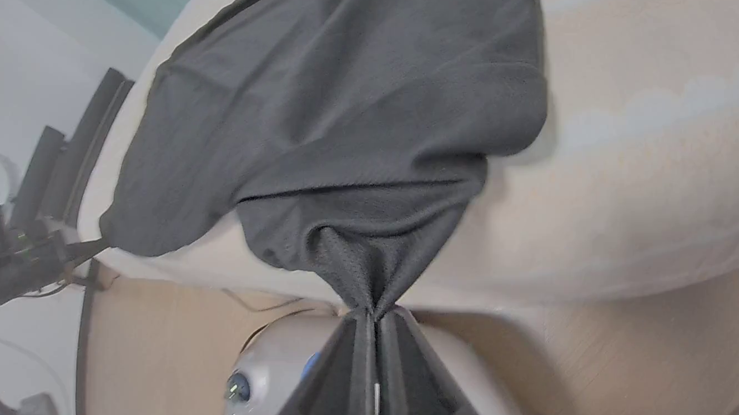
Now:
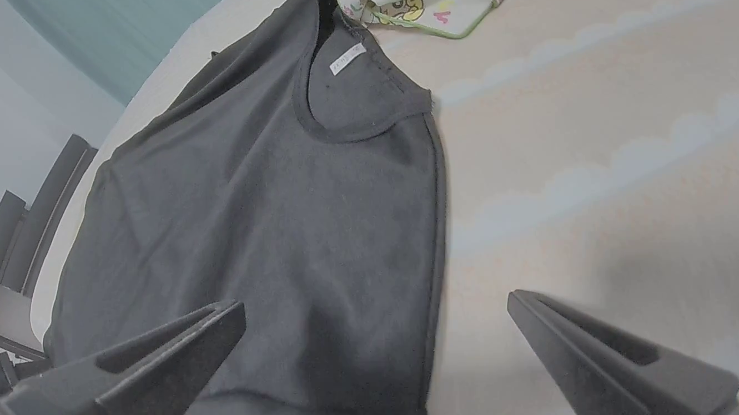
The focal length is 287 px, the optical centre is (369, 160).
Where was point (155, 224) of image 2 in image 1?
[244, 70]
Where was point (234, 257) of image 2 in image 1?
[349, 50]
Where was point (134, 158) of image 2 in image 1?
[199, 48]
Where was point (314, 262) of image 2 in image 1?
[433, 32]
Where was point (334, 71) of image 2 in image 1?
out of view
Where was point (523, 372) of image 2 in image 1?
[612, 71]
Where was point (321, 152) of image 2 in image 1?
out of view
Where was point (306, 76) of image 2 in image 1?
out of view
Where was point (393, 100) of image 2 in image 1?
out of view
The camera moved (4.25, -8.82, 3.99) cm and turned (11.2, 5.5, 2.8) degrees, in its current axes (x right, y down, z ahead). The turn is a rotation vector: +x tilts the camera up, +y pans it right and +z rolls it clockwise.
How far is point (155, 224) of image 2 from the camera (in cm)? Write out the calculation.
In image 1: (244, 70)
Lens distortion: too large to triangulate
Depth ≈ 21.8 cm
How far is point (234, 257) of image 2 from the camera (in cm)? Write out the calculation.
In image 1: (349, 50)
Lens distortion: too large to triangulate
Depth ≈ 14.7 cm
